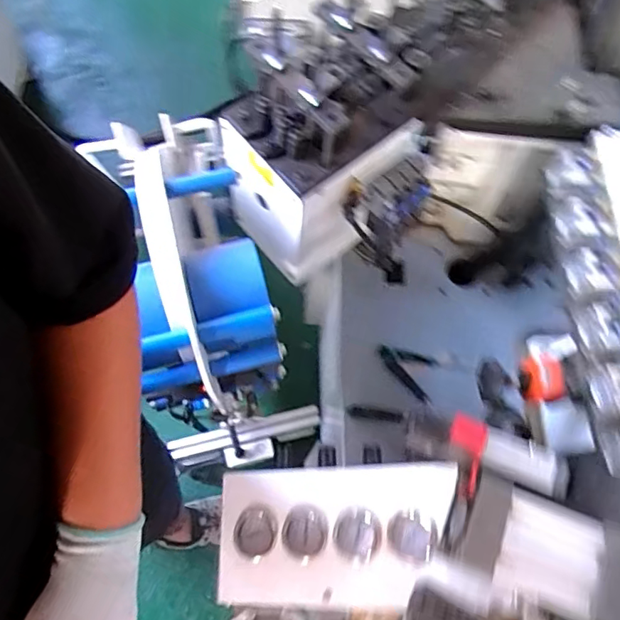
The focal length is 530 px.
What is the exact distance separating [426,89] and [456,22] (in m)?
0.103

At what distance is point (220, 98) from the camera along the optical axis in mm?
1551

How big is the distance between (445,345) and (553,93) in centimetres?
39.9

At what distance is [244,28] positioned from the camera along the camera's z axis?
1.474 metres

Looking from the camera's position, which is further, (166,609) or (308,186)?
(166,609)

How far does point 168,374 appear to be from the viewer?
618 millimetres

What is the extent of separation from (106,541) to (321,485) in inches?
13.98

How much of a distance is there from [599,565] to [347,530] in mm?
280

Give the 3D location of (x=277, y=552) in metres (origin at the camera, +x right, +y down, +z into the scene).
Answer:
(-0.039, 0.295, 0.646)

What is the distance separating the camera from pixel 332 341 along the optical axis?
3.982 ft

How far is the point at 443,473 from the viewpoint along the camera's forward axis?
62.4 centimetres

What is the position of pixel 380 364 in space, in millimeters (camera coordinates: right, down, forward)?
(114, 88, 863)

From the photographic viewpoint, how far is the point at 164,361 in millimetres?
613

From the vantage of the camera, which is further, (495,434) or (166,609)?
(166,609)

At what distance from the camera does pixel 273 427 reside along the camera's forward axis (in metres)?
1.237

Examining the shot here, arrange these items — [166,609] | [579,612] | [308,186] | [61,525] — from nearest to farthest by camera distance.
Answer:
[61,525] < [579,612] < [308,186] < [166,609]

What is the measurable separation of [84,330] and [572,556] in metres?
0.422

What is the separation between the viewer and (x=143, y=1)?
1.669 meters

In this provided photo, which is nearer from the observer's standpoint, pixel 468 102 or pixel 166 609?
pixel 468 102

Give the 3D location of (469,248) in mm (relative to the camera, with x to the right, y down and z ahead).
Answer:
(287, -111, 954)

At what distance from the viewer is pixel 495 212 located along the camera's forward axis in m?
0.959

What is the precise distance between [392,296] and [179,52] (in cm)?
117.8

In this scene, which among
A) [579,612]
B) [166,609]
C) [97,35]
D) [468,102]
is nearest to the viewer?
[579,612]
